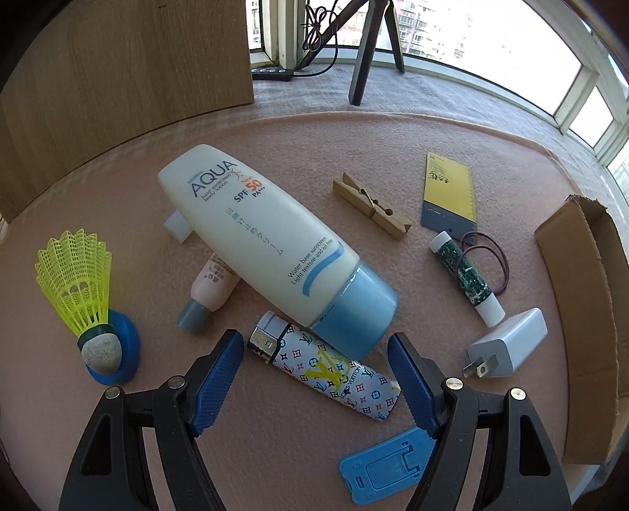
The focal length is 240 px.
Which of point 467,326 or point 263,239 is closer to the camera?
point 263,239

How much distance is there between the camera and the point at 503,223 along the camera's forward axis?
0.551 ft

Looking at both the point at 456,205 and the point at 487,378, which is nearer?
the point at 487,378

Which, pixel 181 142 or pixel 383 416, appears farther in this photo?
pixel 181 142

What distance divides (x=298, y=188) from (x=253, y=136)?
7.9 centimetres

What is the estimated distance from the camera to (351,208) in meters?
0.161

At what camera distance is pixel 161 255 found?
0.141 metres

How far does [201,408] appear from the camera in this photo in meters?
0.064

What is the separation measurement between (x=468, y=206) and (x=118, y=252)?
0.282 metres

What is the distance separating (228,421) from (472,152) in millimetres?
321

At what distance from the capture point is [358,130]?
0.199 meters

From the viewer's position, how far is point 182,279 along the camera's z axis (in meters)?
0.135

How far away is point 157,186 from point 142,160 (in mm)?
61

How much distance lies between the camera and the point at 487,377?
108 mm

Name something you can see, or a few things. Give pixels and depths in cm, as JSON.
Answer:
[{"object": "sunscreen tube", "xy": [271, 251], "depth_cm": 10.1}, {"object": "patterned lighter", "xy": [326, 367], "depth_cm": 11.0}, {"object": "blue phone stand", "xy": [387, 467], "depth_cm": 9.3}]

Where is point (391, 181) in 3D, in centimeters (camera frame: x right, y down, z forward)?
(5.9, -6.9, 17.4)

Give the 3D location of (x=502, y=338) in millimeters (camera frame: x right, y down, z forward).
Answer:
(98, 37, 96)

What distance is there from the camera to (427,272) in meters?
0.145
